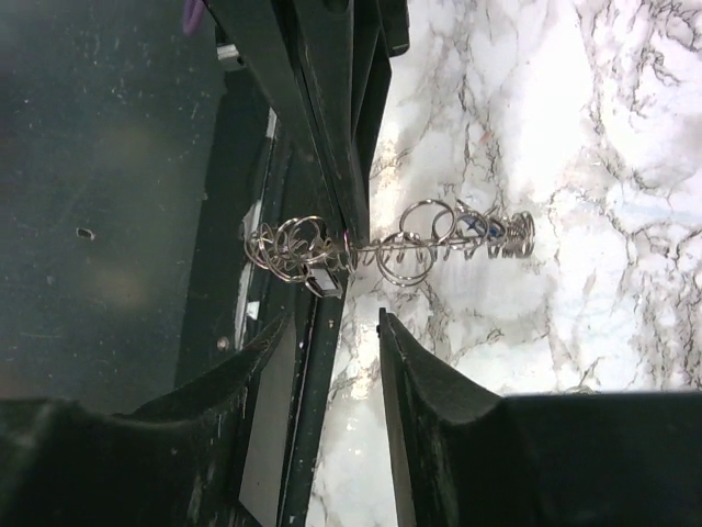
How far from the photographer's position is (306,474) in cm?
36.8

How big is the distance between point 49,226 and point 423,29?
0.427 m

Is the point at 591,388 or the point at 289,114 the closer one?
the point at 289,114

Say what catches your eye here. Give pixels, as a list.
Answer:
- keys [483, 227]
- thin grey wire-loop keyring [395, 247]

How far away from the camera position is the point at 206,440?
62 mm

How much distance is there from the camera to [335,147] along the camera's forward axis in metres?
0.139

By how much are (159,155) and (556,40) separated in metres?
0.366

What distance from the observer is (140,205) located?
425 millimetres

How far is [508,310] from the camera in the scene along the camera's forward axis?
1.077ft

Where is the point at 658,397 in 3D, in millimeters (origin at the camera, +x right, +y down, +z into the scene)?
(24, 11, 34)

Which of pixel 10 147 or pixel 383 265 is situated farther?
pixel 10 147

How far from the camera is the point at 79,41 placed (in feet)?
1.506

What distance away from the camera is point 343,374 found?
0.361 metres

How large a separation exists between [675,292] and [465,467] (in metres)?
0.326

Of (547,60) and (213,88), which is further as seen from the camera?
(213,88)

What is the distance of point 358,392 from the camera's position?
35.7 cm

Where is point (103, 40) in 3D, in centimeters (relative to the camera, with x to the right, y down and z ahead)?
(-26.5, -23.9, 45.0)

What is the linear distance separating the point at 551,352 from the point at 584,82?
8.06 inches
